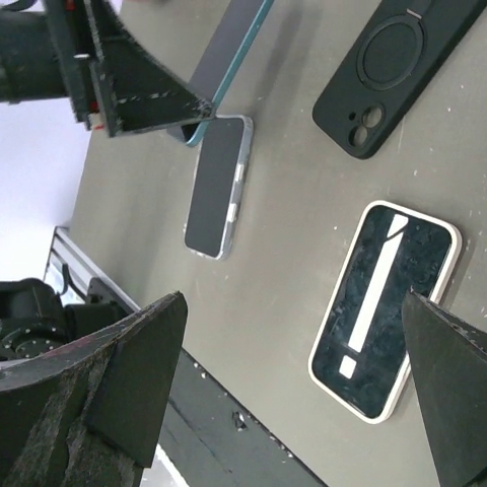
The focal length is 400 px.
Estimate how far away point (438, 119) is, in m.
0.278
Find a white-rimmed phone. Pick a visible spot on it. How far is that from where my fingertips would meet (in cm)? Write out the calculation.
Where the fingertips would meet: pixel (294, 301), depth ≈ 14.9 cm
White-rimmed phone: pixel (404, 249), depth ≈ 27.4 cm
Forward = object depth - fingertip depth = 27.4 - 14.9 = 12.5 cm
Right of the fingertips ≈ 7.3 cm
Down from the fingertips ≈ -1.9 cm
Total distance = sqrt(forward^2 + right^2 + down^2) = sqrt(12.5^2 + 7.3^2 + (-1.9)^2) = 14.6 cm
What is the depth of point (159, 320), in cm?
12.1
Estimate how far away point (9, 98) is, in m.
0.270
